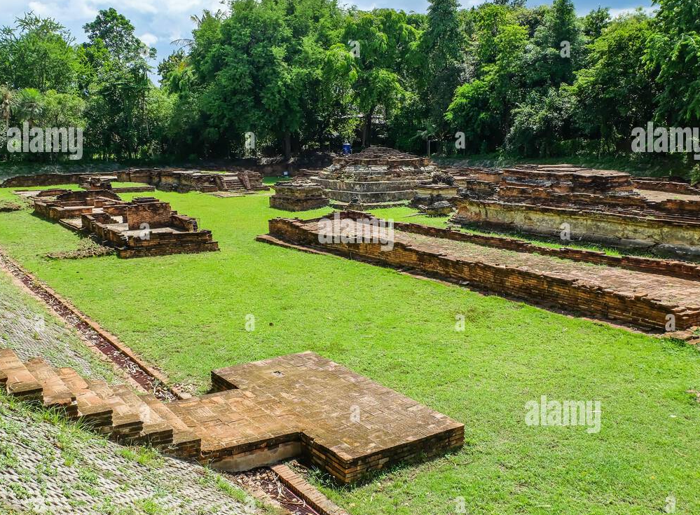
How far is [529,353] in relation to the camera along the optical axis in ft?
23.7

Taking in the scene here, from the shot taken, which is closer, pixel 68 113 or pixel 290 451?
pixel 290 451

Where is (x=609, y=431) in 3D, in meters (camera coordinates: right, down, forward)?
(2.17, 1.46, 5.20)

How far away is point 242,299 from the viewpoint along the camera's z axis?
973 centimetres

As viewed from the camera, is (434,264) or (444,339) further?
(434,264)

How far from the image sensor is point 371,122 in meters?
46.3

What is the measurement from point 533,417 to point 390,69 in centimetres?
3996

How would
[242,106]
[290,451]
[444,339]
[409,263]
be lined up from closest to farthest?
[290,451] < [444,339] < [409,263] < [242,106]

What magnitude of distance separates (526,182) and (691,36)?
8.68 metres

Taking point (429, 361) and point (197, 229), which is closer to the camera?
point (429, 361)

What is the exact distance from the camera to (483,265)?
10.4 metres

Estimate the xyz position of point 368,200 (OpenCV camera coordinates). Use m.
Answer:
(0.68, -2.12, 23.36)

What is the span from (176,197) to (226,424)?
23.4 meters

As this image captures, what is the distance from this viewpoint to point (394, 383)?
6321 millimetres

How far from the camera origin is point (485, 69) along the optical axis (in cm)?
3700

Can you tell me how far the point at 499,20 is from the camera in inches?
1573

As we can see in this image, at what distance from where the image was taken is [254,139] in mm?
39712

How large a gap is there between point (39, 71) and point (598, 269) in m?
41.8

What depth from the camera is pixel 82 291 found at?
10.3m

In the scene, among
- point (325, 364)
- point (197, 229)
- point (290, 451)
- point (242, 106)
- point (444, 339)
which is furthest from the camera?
point (242, 106)

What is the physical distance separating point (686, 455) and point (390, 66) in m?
40.5

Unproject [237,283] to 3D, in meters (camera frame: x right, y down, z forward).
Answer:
(-1.95, 0.45, 10.90)

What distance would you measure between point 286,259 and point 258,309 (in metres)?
4.06
